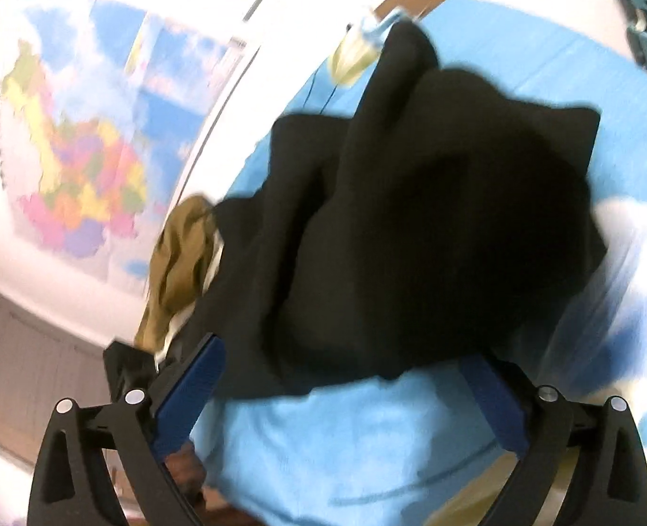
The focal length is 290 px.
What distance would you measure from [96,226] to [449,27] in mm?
886

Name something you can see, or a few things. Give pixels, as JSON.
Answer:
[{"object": "lumpy black cloth garment", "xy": [434, 242]}]

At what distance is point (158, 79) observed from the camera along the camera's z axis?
0.368m

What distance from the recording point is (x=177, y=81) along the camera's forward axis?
37.8 centimetres

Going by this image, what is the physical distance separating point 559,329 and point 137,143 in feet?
2.142

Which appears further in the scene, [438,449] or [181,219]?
[181,219]

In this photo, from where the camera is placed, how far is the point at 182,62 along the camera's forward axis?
0.351 metres

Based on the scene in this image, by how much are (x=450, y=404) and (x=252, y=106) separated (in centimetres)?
49.1

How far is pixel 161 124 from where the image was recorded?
1.443ft

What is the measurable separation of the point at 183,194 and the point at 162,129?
16.6 cm

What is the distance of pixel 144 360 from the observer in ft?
0.922

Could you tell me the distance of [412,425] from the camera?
0.410 feet

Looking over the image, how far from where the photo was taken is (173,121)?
0.438 meters

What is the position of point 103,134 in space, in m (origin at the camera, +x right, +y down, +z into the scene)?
(-0.453, -0.255, 0.431)

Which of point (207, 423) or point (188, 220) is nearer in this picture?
point (207, 423)

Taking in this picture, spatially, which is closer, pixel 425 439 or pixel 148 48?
pixel 425 439

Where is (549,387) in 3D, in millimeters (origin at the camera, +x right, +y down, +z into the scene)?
(67, 38, 62)

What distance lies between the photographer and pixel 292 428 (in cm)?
19.7
